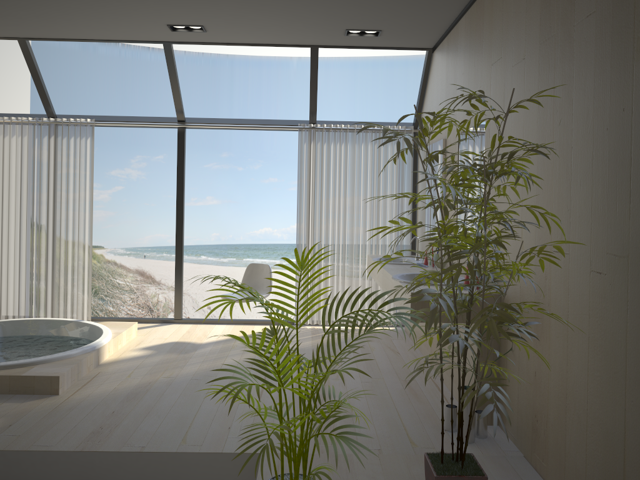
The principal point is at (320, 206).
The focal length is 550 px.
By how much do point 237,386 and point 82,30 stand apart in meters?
4.08

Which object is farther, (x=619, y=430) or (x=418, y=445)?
(x=418, y=445)

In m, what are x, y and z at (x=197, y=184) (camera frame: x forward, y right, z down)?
(15.81, -3.51, -0.65)

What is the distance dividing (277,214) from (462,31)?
12.2 m

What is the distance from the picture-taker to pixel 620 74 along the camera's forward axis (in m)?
2.04

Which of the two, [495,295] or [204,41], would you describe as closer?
[495,295]

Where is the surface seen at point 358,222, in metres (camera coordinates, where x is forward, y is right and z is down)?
(5.71, 0.40, 0.17)

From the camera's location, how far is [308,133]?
573 centimetres

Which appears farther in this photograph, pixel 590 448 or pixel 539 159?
pixel 539 159

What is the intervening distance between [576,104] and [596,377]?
1126 millimetres

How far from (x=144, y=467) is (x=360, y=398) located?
1.44m

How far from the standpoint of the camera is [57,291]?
18.7 feet

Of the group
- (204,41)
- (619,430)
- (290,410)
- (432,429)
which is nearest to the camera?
(619,430)

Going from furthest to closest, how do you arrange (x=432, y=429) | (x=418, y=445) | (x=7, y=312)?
(x=7, y=312) > (x=432, y=429) > (x=418, y=445)

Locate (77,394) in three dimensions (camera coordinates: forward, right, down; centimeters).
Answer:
(364, -160, 123)

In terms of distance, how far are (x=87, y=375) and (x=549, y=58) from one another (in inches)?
144

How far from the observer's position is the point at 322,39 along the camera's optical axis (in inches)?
195

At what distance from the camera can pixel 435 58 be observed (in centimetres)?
510

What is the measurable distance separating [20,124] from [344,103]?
11.2 meters

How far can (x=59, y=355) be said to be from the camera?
13.0 ft

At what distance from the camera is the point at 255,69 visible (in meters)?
16.0

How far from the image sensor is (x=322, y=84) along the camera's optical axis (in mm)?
16032

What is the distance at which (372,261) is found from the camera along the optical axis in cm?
516
